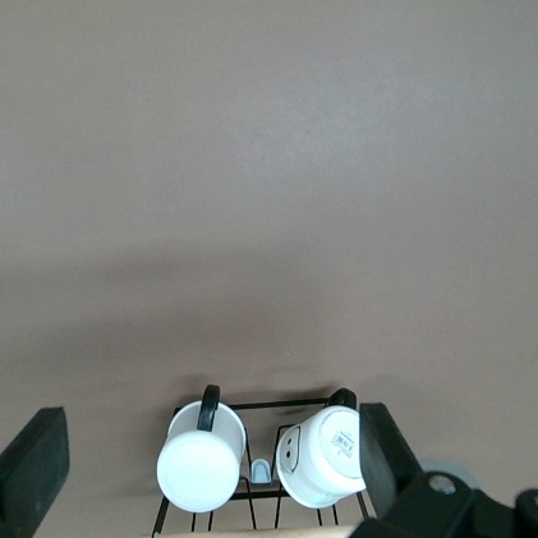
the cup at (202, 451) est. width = 81 mm
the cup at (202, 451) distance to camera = 507 mm
